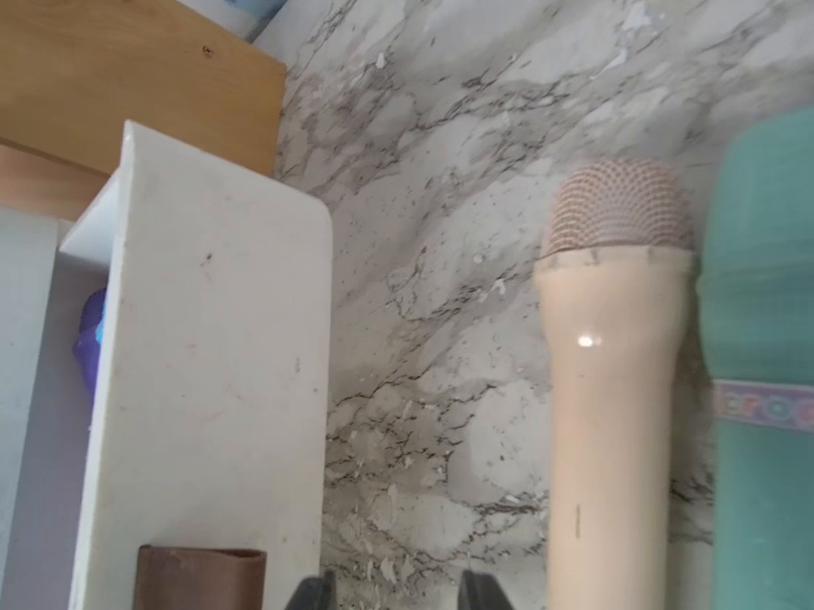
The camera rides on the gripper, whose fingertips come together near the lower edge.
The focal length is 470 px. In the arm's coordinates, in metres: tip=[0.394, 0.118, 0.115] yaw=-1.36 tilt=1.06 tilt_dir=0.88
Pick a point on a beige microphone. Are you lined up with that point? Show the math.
Beige microphone: at (612, 431)
Where the gripper would land if lowered straight down: (565, 570)
Offset right in the image: about 0.019 m
Offset up in the image: about 0.037 m
Image right, in the arm's axes = (cos(yaw), sin(yaw)) = (cos(-1.36), sin(-1.36)) = (0.209, -0.978)
Image up, in the arm's axes = (-sin(yaw), cos(yaw)) = (0.978, 0.209)
Move = offset right * image right + offset up * image up = 0.019 * (0.209, -0.978) + 0.037 * (0.978, 0.209) = (0.040, -0.011) m
Target = tip + move = (0.394, 0.118) + (0.040, -0.011) = (0.434, 0.107) m
Distance to move = sqrt(0.040^2 + (-0.011)^2) = 0.041 m
Lined up (within 0.02 m)? 0.041 >= 0.02, so no
